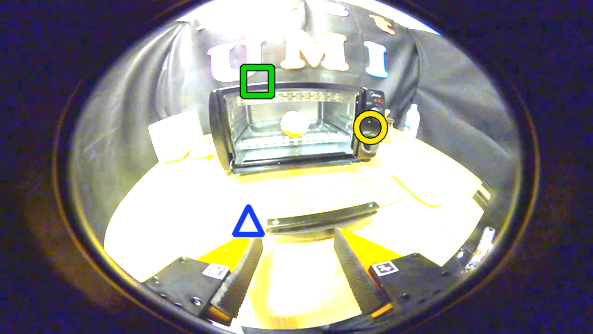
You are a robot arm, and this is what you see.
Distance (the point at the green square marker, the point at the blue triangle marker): 69.1 cm
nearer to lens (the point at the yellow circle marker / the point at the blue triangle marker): the point at the blue triangle marker
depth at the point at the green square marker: 57.1 cm
